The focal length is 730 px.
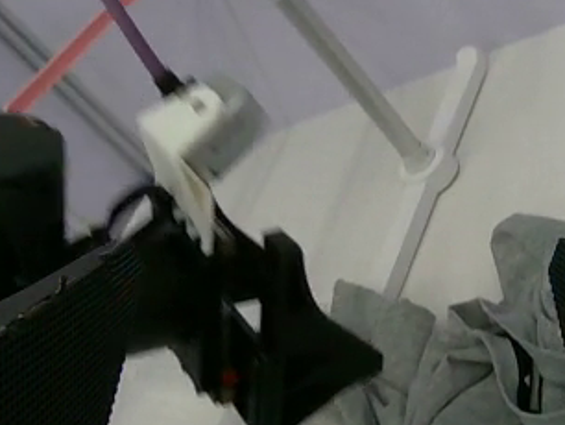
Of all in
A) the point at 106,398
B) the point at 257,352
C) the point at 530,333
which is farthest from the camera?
the point at 530,333

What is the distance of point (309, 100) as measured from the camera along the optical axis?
0.999m

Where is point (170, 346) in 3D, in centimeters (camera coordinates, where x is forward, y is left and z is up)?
(35.8, 5.3, -6.4)

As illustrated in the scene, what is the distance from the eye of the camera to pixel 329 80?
95.6 centimetres

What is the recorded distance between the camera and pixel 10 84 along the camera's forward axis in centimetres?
107.0

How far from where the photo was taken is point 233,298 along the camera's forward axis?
34.7 centimetres

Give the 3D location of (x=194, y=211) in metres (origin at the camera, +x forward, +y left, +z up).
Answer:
(0.326, 0.038, 0.001)

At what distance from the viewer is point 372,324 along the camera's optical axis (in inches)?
24.31

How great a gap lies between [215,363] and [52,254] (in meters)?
0.097

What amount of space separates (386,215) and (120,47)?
1.648ft

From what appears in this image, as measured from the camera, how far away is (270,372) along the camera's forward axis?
332 millimetres

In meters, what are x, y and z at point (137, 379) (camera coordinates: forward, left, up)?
(0.830, 0.158, -0.184)

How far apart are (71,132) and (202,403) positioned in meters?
0.554

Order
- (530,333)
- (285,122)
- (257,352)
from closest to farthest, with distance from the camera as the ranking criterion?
(257,352), (530,333), (285,122)

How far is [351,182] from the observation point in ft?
2.770

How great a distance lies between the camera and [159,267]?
342 millimetres

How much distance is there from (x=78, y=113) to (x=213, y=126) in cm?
88.5

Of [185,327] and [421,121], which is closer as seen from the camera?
[185,327]

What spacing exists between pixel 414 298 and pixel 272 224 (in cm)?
28.7

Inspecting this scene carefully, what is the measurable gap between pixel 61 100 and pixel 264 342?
0.887 m

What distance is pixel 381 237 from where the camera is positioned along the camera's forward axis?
738mm

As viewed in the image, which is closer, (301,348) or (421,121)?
(301,348)

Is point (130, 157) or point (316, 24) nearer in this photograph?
point (316, 24)
